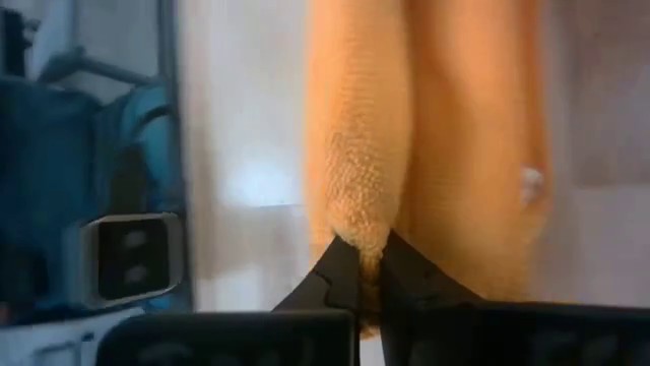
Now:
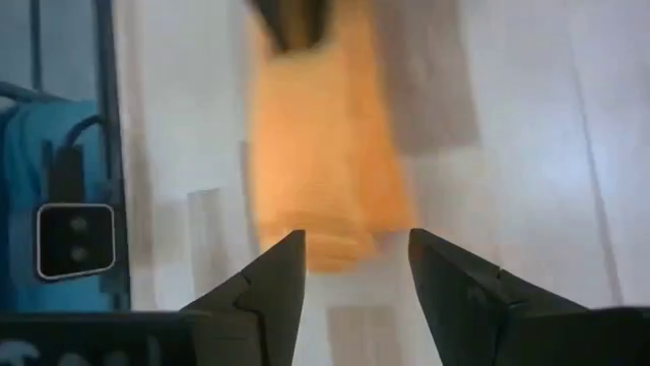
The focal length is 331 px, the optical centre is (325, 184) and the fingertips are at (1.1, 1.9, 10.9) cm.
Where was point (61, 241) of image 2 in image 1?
[117, 260]
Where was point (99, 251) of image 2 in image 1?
[157, 269]
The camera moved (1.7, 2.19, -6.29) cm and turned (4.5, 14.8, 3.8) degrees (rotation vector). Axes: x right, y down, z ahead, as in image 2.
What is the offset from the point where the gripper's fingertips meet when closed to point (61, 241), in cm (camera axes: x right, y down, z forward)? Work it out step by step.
Same point in image 1: (117, 260)
Lens distortion: small
Without the rotation = (117, 260) rotated by (-4.5, -14.8, -3.8) degrees = (-29, 331)
Shift in x = -29 - 61 = -90 px
Pixels from centre = -29 - 325 = -354 px
Depth = (focal length * move right - pixels from centre * move ahead) / shift = (331 * 1.7 - (-354) * (-6.29)) / (-90) = (562.7 - 2226.66) / (-90) = -1663.96 / (-90) = 18.5 cm
Right of the camera ~ -15.0 cm
Down from the camera ~ 3.3 cm
From the fingertips = (right, down, depth) - fingertips = (-15.0, 3.3, 18.5) - (1.1, 1.9, 10.9) = (-16.1, 1.4, 7.6) cm
If I closed now, would that point be between the fingertips? no
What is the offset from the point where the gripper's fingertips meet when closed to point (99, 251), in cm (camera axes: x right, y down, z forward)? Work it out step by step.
Same point in image 1: (157, 269)
Lens distortion: small
Without the rotation = (157, 269) rotated by (-4.5, -14.8, -3.8) degrees = (32, 334)
Shift in y = 334 - 251 = 83 px
Pixels from centre = 334 - 184 = 150 px
Depth = (focal length * move down - pixels from centre * move ahead) / shift = (331 * 2.19 - 150 * (-6.29)) / 83 = (724.89 - (-943.5)) / 83 = 1668.39 / 83 = 20.1 cm
Right of the camera ~ -14.0 cm
Down from the camera ~ 4.1 cm
From the fingertips = (right, down, depth) - fingertips = (-14.0, 4.1, 20.1) - (1.1, 1.9, 10.9) = (-15.1, 2.2, 9.2) cm
If I closed now, would that point be between the fingertips? no
